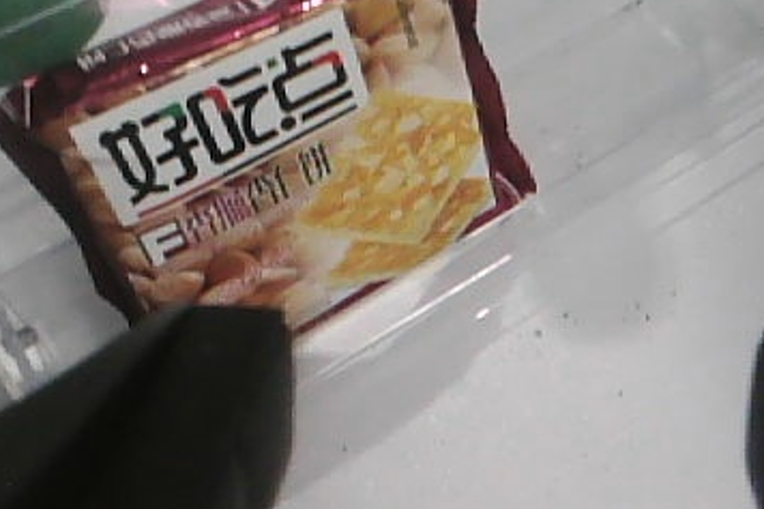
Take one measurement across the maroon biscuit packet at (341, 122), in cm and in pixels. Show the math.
Real span ≈ 13.3 cm
Edge pixels: (80, 243), (484, 57)
Apparent span = √((484 - 80)² + (243 - 57)²) = 445 px
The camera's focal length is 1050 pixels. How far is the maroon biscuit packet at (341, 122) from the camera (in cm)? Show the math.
Depth = focal length · real span / apparent span = 1050 · 13.3 / 445 = 31.4 cm
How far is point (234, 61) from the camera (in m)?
0.29
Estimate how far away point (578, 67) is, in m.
0.45
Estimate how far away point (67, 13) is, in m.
0.29
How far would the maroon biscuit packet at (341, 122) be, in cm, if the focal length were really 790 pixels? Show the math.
Depth = focal length · real span / apparent span = 790 · 13.3 / 445 = 23.6 cm
